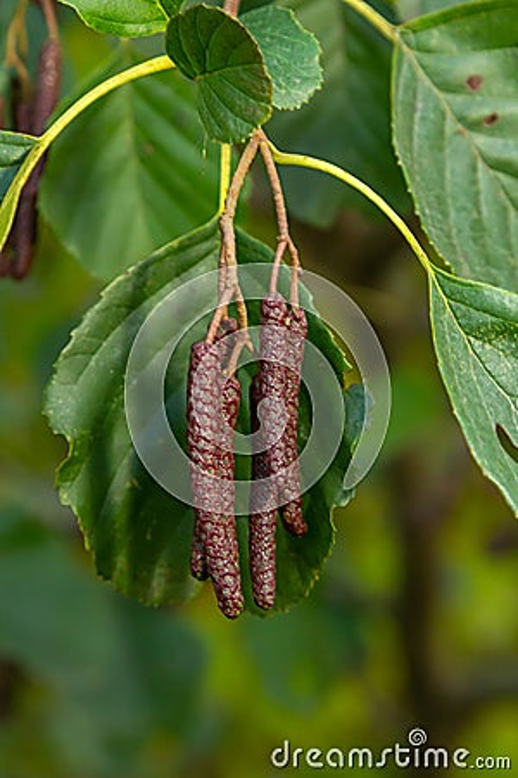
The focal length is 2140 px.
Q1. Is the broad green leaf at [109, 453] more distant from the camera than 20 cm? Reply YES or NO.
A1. YES.

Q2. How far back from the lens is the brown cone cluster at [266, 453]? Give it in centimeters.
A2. 29.1 cm.

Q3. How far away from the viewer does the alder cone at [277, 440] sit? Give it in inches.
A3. 11.4 in.

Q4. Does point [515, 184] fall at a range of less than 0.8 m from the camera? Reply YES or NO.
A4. YES.

